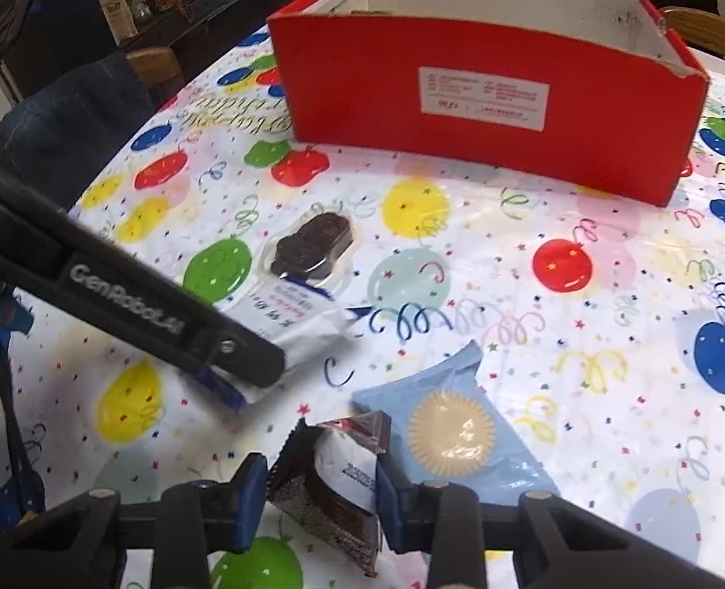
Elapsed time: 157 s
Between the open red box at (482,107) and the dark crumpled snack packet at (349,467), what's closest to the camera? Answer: The dark crumpled snack packet is the nearer one.
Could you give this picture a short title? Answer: Robot gripper sorting wrapped snacks
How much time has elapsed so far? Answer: The elapsed time is 157 seconds.
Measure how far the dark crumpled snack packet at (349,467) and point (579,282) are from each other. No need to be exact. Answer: It's about 18 centimeters.
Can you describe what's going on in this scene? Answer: A dark gripper is holding a small wrapped item above a table with a colorful balloon-patterned cover. A few other small packets lie nearby, and an open box sits toward the back. Another dark arm with lettering on it reaches in from the left.
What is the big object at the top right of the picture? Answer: It is an open red box with a white label on its side.
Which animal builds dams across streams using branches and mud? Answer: The beaver
